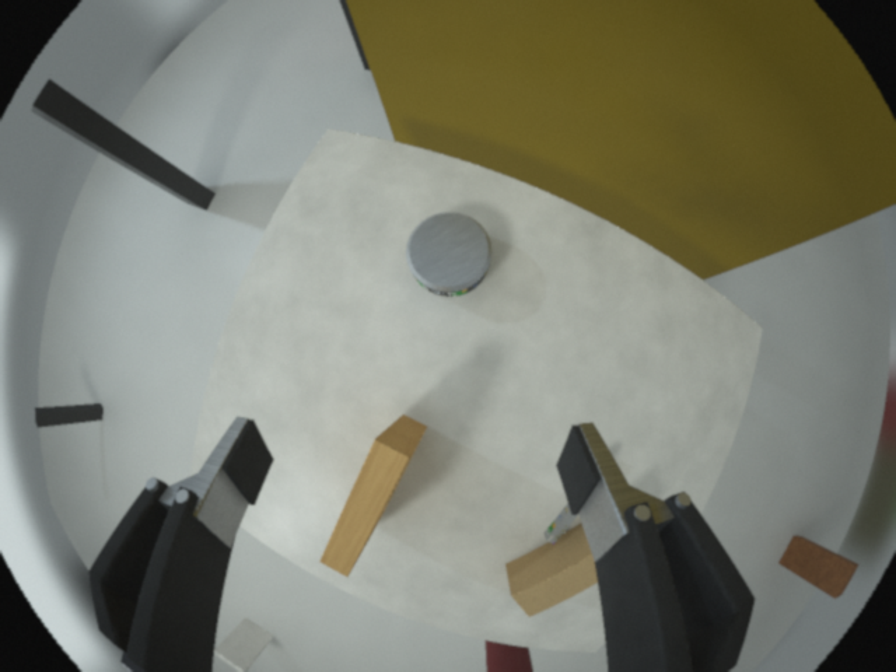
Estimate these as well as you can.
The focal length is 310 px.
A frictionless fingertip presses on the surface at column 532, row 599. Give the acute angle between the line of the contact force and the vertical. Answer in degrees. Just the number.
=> 0
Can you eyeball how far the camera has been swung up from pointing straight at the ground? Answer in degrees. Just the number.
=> 5
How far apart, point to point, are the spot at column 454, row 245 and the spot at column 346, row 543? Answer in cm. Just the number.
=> 28.8
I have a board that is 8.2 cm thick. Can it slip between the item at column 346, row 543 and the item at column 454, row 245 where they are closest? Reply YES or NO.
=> YES
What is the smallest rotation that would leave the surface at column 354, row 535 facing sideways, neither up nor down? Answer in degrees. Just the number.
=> 90
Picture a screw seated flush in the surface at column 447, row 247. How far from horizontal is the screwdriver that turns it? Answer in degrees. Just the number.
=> 90
